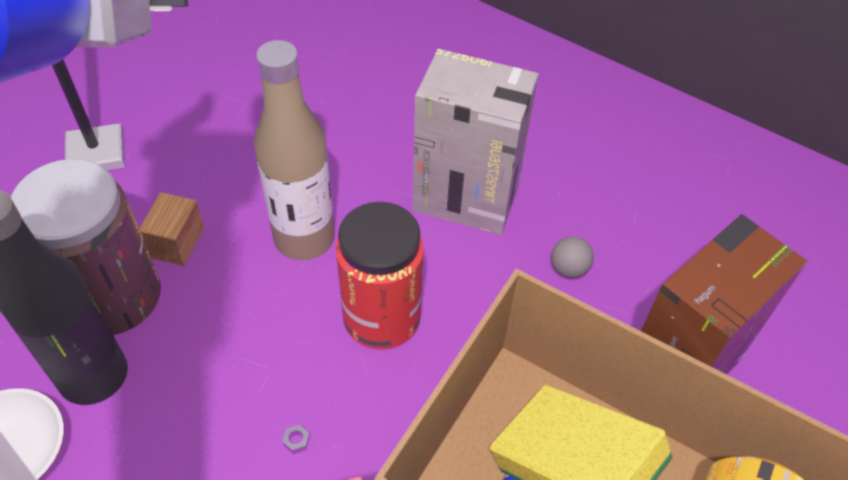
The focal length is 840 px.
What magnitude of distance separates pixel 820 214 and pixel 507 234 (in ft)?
1.055

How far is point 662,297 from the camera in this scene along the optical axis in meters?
0.614

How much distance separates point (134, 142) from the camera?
35.04 inches

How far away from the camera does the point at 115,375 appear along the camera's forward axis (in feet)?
2.324

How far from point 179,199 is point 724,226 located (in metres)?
0.533

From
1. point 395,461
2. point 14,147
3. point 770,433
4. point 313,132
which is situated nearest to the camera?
point 395,461

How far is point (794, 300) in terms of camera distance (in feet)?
2.603

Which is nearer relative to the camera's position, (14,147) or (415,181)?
(415,181)

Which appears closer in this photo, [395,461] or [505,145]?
[395,461]

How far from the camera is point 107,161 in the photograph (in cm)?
85.6

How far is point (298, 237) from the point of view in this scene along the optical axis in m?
0.776

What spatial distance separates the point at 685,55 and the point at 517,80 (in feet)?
0.942

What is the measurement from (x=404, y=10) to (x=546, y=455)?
61.9cm

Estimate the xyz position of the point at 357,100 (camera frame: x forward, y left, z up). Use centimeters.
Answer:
(93.5, 7.4, 15.5)

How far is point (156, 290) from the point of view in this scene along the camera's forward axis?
0.761 metres

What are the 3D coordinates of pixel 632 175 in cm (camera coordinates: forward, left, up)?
(88.0, -21.8, 6.7)

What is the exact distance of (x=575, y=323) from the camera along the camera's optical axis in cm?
66.3
